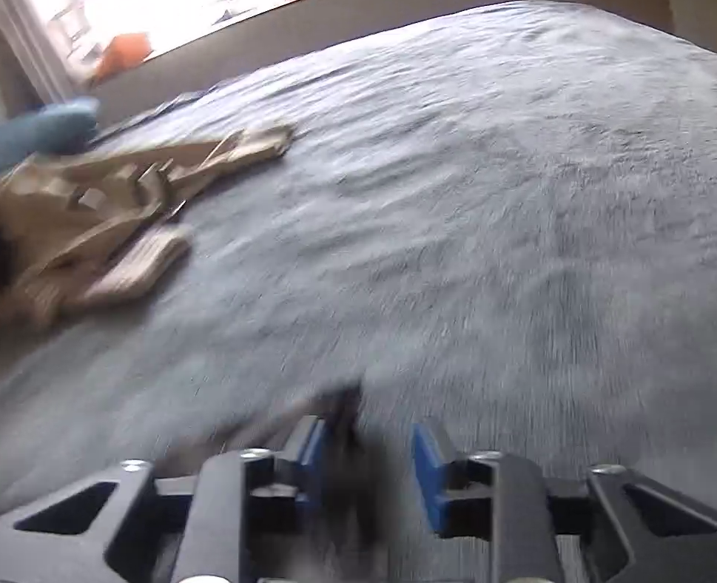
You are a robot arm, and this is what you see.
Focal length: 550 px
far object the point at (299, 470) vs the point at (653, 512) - the point at (299, 470)
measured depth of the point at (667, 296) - 268 mm
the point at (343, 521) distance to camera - 221 mm
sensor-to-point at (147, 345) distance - 415 mm
